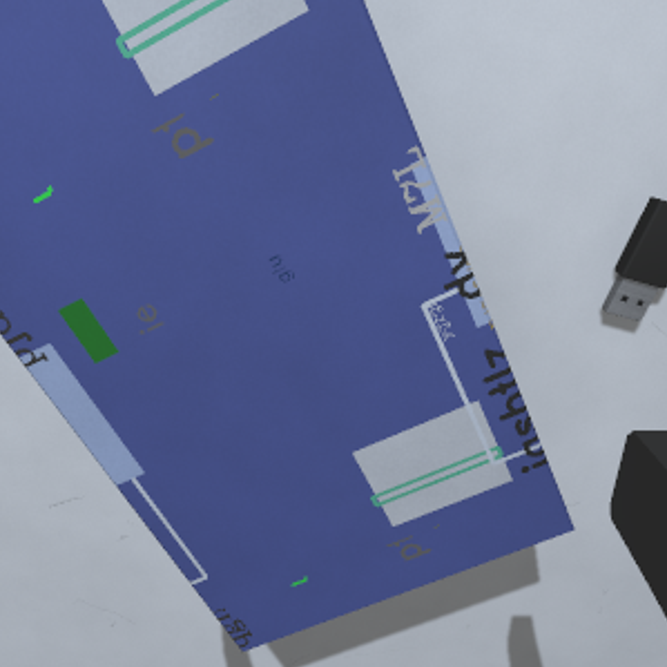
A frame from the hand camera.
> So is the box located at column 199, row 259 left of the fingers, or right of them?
left
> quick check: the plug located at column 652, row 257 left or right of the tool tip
right
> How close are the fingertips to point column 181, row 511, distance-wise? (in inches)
3.9 in
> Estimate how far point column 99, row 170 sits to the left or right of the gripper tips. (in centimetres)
left: 3.9 cm
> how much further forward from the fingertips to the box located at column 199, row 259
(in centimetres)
7.2 cm
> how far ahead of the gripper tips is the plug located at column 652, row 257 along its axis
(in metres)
0.121 m
